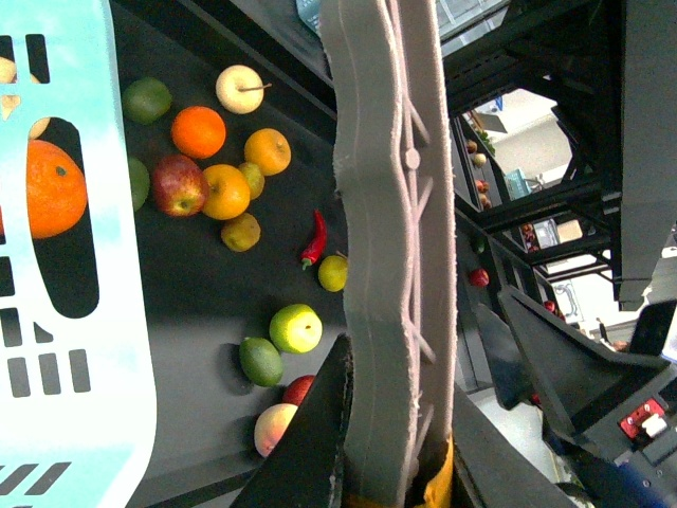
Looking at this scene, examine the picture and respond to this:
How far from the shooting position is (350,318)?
65mm

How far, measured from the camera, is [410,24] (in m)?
0.065

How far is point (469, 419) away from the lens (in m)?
0.070

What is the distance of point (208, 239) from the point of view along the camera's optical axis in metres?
0.632

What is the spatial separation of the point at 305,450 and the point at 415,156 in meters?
0.047

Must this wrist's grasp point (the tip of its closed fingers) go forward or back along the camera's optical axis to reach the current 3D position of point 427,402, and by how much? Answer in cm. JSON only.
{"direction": "back", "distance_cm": 3.8}

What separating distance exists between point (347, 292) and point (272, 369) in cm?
55.5

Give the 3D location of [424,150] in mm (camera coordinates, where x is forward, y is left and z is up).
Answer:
(66, -14, 17)

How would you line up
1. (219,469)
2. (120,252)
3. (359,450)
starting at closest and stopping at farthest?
(359,450) < (120,252) < (219,469)

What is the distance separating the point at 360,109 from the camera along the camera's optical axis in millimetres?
64

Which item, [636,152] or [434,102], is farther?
[636,152]

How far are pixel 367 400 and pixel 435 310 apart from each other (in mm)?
17

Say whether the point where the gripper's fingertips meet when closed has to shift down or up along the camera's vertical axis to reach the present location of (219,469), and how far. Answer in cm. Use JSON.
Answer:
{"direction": "down", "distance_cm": 24.8}

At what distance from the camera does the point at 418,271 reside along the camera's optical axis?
0.063 m

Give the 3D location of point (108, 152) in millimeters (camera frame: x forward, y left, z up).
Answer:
(210, 115, 53)

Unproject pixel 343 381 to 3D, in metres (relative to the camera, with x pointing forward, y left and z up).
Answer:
(0.078, -0.001, -0.023)

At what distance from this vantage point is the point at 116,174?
0.688 feet

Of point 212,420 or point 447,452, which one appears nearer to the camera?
point 447,452

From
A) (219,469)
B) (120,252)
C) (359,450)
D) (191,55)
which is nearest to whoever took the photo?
(359,450)

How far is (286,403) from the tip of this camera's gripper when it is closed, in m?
0.574

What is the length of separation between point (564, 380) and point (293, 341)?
48.8 centimetres

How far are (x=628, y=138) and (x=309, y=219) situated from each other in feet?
1.793

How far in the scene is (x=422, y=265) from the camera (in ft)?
0.215

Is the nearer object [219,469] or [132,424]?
[132,424]

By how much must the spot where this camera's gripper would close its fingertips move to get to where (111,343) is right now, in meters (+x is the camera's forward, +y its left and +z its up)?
(0.115, 0.126, -0.023)

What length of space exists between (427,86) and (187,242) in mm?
577

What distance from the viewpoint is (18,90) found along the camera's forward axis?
0.214m
